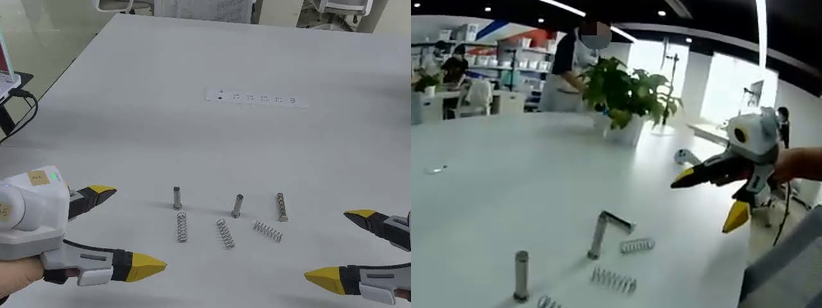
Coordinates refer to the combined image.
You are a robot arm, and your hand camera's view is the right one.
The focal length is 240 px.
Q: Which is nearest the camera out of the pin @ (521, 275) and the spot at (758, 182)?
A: The pin @ (521, 275)
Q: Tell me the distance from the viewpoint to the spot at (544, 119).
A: ~121.2 centimeters
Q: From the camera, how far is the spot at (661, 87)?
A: ~96.1 centimeters
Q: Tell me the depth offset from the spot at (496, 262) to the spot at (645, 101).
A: ~64.7 centimeters
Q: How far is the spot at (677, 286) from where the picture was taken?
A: ~25.5 centimeters
